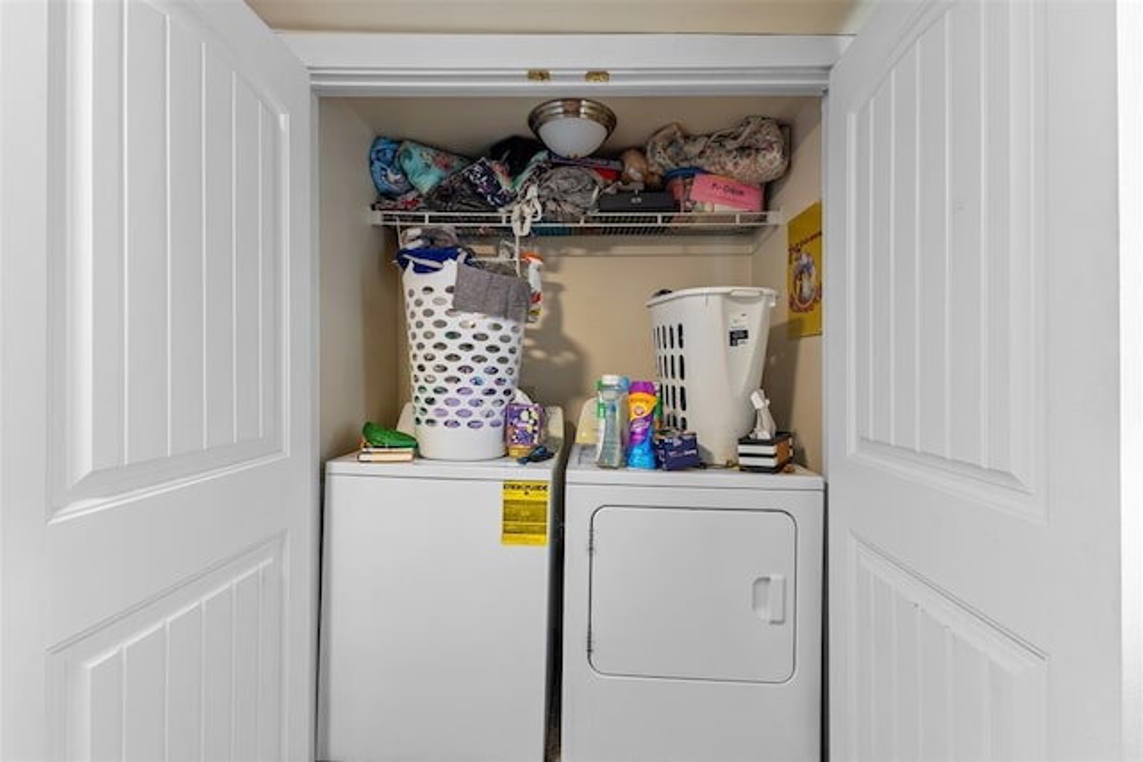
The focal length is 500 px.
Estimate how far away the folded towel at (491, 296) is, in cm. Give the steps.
Endpoints: (453, 287), (530, 301)
True span ≈ 21.4 cm
Span in pixels = √((530 − 453)² + (301 − 287)²) = 78 px
Depth = focal length × true span ÷ span in pixels = 500 × 21.4 ÷ 78 = 137.2 cm
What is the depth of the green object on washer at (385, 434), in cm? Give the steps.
Endpoints: (361, 432), (417, 443)
True span ≈ 16.2 cm
Span in pixels = √((417 − 361)² + (443 − 432)²) = 57 px
Depth = focal length × true span ÷ span in pixels = 500 × 16.2 ÷ 57 = 142.1 cm
